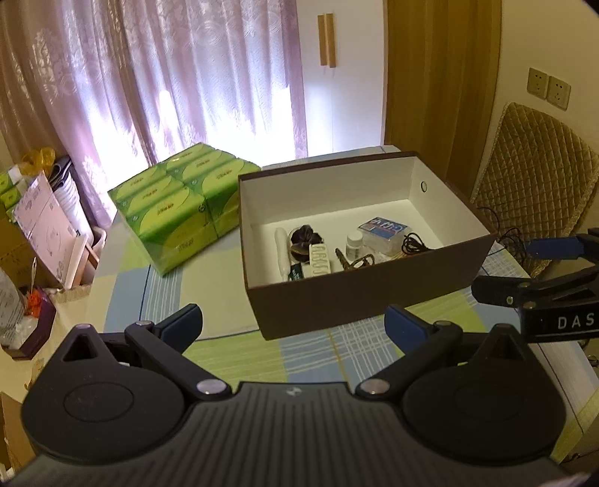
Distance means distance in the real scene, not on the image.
The direct distance between the spot at x=113, y=328 and the spot at x=456, y=70 works out to 1079 millimetres.
The direct distance between the spot at x=310, y=153 and the spot at x=282, y=356 works out to 1385 millimetres.
As for the spot at x=113, y=328 and the spot at x=517, y=289, the farther away is the spot at x=113, y=328.
As for the spot at x=330, y=238 and the spot at x=456, y=70, the farther away is the spot at x=456, y=70.
The spot at x=310, y=153 and the spot at x=282, y=268 differ in depth, and the closer of them is the spot at x=282, y=268.
A straight line from the spot at x=282, y=268 to the spot at x=517, y=289 would be 356 millimetres long.
